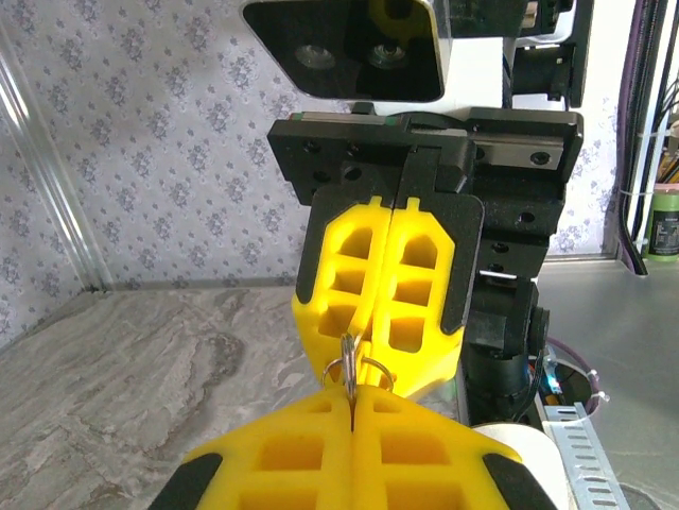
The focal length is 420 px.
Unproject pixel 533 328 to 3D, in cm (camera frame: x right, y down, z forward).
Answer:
(17.8, 6.9, 39.2)

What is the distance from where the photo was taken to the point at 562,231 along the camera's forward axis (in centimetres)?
70.4

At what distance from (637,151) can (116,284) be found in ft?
3.288

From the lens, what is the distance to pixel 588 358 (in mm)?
496

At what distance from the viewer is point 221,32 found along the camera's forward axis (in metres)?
0.651

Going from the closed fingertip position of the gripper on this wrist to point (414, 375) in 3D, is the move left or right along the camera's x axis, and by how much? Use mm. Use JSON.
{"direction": "right", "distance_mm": 18}

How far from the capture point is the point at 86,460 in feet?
1.488

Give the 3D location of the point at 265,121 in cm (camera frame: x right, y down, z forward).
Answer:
(-13.4, -22.7, 70.4)

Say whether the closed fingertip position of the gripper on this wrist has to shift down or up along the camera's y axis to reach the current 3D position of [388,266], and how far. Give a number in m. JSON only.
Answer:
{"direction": "up", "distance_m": 0.032}

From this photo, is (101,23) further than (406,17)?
Yes

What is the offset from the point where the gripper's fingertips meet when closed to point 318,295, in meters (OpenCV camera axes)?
(-0.009, -0.023, 0.031)

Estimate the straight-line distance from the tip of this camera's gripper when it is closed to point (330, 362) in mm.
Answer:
26

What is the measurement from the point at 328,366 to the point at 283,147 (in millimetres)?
77

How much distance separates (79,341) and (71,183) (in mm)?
333

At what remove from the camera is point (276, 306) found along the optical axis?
692 millimetres

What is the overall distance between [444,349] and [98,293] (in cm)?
87.7

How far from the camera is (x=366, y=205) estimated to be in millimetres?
127

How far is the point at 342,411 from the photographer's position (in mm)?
77

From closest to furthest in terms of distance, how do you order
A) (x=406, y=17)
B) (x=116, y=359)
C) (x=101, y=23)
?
(x=406, y=17) → (x=116, y=359) → (x=101, y=23)

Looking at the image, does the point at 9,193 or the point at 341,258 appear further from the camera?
the point at 9,193

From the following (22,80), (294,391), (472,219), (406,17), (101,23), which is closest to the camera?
(406,17)

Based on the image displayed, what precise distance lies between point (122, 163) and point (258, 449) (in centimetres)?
84.1

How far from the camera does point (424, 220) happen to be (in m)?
0.120

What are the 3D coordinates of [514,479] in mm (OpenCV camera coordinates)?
(24, 31, 57)

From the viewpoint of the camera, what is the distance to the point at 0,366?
0.636 metres

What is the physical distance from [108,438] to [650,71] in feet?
2.716

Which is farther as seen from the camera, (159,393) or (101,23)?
(101,23)
